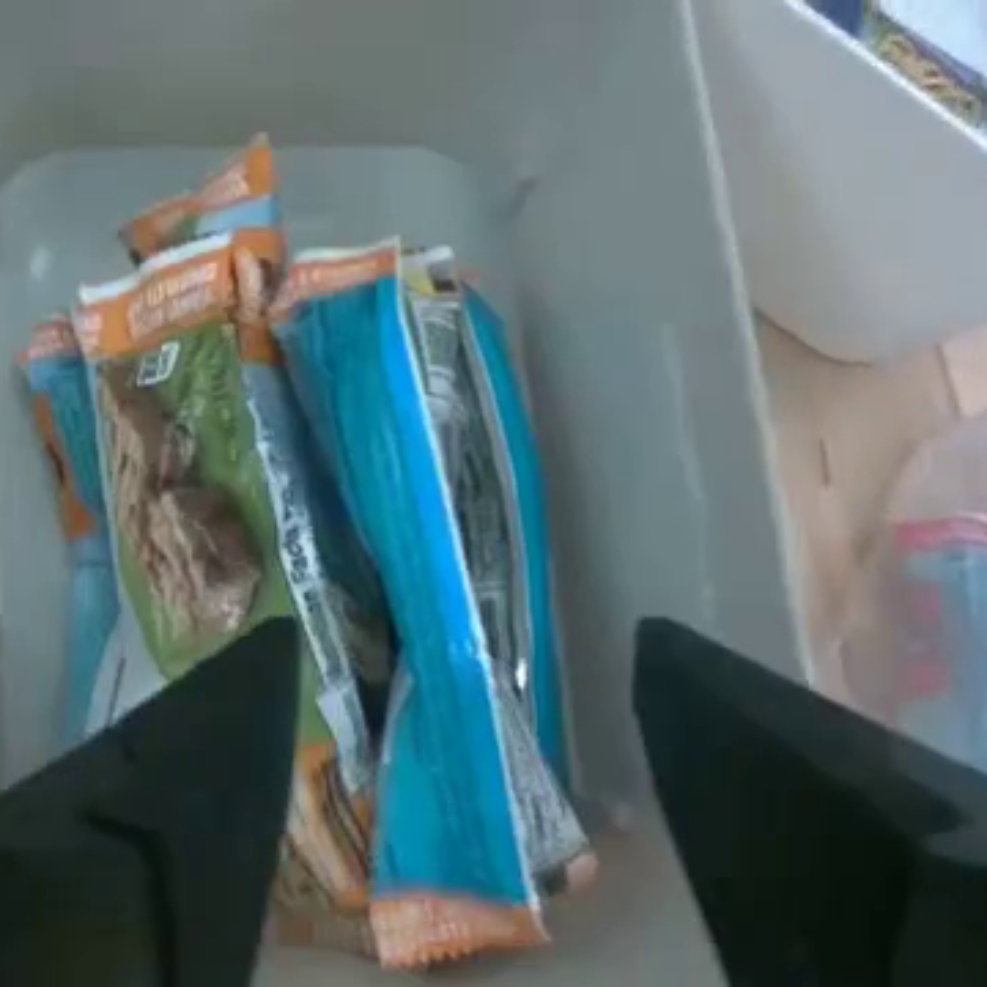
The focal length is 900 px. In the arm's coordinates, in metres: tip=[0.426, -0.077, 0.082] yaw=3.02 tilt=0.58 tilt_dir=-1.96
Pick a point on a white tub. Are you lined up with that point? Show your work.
White tub: at (930, 193)
Going straight down, the gripper lands at: (390, 659)
Gap right in the image: about 0.107 m
Gap up in the image: about 0.093 m
Image right, in the arm's axes = (cos(yaw), sin(yaw)) = (cos(3.02), sin(3.02)) = (-0.993, 0.121)
Image up, in the arm's axes = (-sin(yaw), cos(yaw)) = (-0.121, -0.993)
Move = gap right * image right + gap up * image up = 0.107 * (-0.993, 0.121) + 0.093 * (-0.121, -0.993) = (-0.118, -0.079) m
Goal = tip + move = (0.426, -0.077) + (-0.118, -0.079) = (0.308, -0.156) m
Distance to move = sqrt((-0.118)^2 + (-0.079)^2) = 0.142 m
Lined up (within 0.02 m)? 0.142 >= 0.02, so no
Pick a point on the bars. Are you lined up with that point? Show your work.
Bars: at (423, 552)
Going straight down, the gripper lands at: (390, 659)
Gap right in the image: about 0.005 m
Gap up in the image: about 0.019 m
Image right, in the arm's axes = (cos(yaw), sin(yaw)) = (cos(3.02), sin(3.02)) = (-0.993, 0.121)
Image up, in the arm's axes = (-sin(yaw), cos(yaw)) = (-0.121, -0.993)
Move = gap right * image right + gap up * image up = 0.005 * (-0.993, 0.121) + 0.019 * (-0.121, -0.993) = (-0.007, -0.018) m
Goal = tip + move = (0.426, -0.077) + (-0.007, -0.018) = (0.419, -0.095) m
Distance to move = sqrt((-0.007)^2 + (-0.018)^2) = 0.019 m
Lined up (within 0.02 m)? 0.019 < 0.02, so yes
